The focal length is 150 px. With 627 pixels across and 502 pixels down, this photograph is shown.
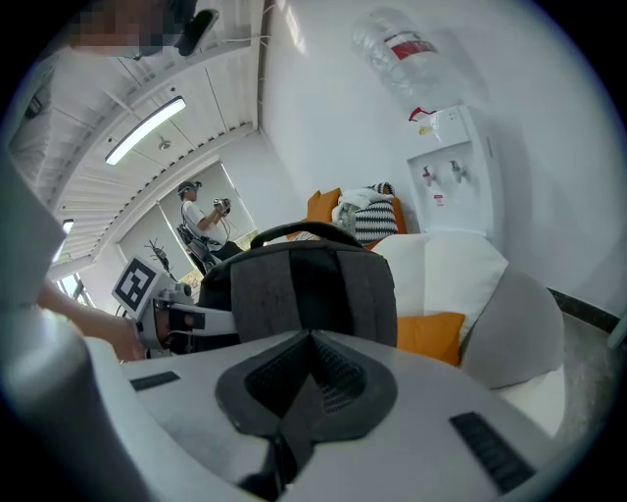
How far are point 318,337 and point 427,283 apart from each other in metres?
0.440

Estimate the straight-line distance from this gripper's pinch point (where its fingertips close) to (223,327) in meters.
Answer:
0.107

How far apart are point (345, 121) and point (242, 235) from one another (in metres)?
2.759

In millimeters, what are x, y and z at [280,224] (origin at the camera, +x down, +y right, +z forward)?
(-643, -671, 2985)

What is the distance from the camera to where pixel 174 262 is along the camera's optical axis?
8.465 feet

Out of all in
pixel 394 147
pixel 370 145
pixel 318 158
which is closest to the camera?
pixel 394 147

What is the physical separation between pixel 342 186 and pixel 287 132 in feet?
4.158

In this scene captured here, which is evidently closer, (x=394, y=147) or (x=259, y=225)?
(x=394, y=147)

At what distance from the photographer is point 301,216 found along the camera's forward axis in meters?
3.038

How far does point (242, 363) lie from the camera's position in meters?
0.060

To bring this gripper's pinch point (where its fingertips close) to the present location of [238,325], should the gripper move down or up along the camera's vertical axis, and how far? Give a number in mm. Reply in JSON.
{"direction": "down", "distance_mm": 22}

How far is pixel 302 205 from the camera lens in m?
2.937

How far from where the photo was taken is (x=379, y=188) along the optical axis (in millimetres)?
937

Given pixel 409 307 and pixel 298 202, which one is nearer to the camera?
pixel 409 307

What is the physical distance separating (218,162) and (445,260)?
12.072ft

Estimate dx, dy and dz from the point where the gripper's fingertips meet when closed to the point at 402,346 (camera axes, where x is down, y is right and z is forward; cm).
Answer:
(19.2, 24.6, 21.9)

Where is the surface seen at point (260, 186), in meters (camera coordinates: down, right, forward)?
(-1.370, -1.062, 2.721)

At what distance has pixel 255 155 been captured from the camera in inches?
100.48

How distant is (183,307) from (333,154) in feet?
5.082

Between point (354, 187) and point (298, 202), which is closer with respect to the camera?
point (354, 187)

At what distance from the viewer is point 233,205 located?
2.743 m

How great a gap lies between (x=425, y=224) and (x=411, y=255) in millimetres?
205

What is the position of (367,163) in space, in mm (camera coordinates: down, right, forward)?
(-687, 409, 967)

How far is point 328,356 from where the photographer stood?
0.083 meters

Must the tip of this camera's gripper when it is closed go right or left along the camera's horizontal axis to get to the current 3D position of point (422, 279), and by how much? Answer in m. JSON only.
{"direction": "right", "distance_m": 0.341}

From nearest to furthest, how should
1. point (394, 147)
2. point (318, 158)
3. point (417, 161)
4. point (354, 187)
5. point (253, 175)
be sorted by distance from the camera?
point (417, 161) → point (394, 147) → point (354, 187) → point (318, 158) → point (253, 175)

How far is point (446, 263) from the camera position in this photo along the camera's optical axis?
0.332 metres
